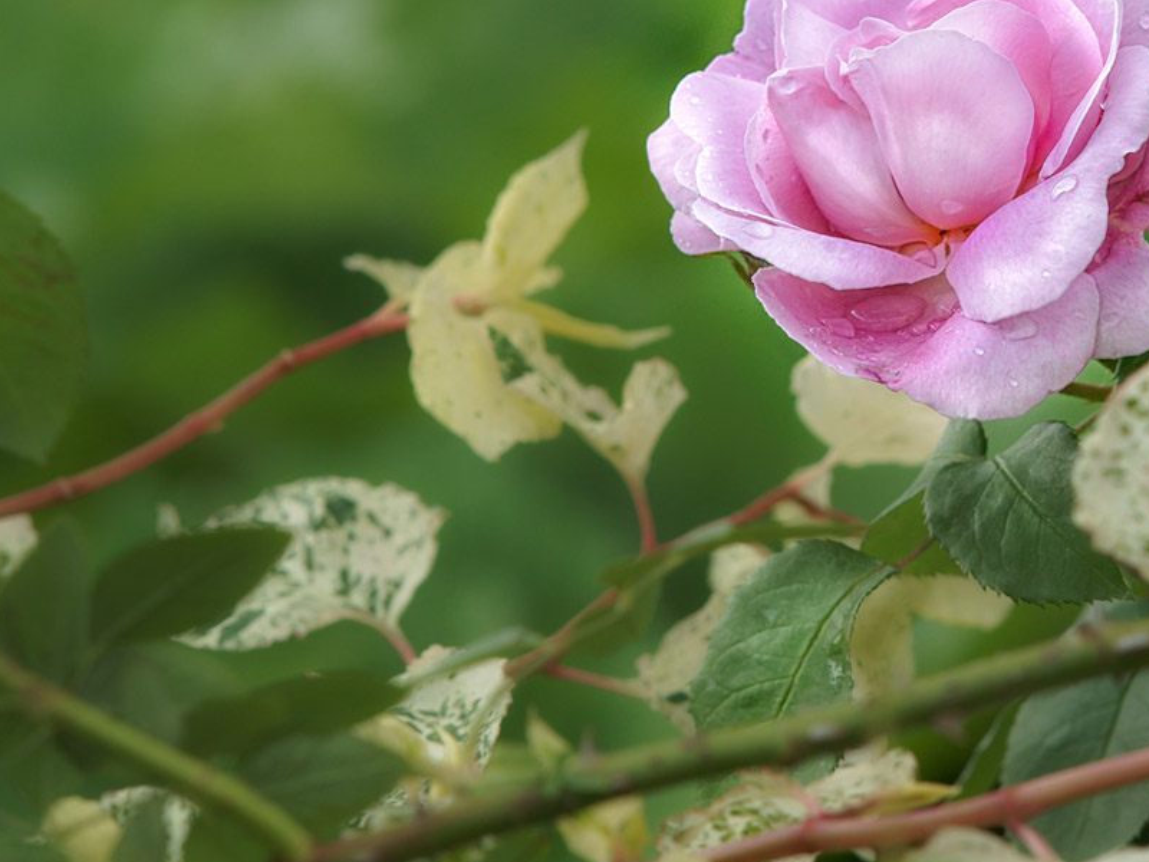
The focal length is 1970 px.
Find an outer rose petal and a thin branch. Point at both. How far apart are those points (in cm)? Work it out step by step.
Outer rose petal: pixel (938, 339), depth ~ 29.4 cm
Thin branch: pixel (144, 450), depth ~ 35.8 cm
Gap across the image ~ 13.8 cm
Depth gap = 35.8 - 29.4 = 6.4 cm
Distance = sqrt(gap across the image**2 + depth gap**2) = sqrt(13.8**2 + 6.4**2) = 15.2 cm
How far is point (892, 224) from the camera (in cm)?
31.4
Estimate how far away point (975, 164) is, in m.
0.30
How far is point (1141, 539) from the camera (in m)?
0.25
